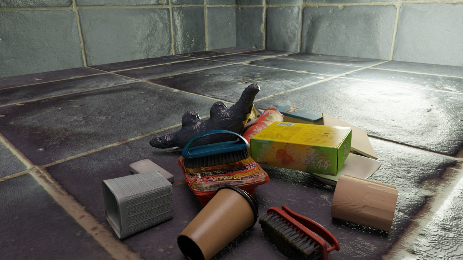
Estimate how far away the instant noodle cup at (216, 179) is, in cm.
73.1
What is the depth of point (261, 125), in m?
0.896
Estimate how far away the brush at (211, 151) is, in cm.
69.3
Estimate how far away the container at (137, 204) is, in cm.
64.1
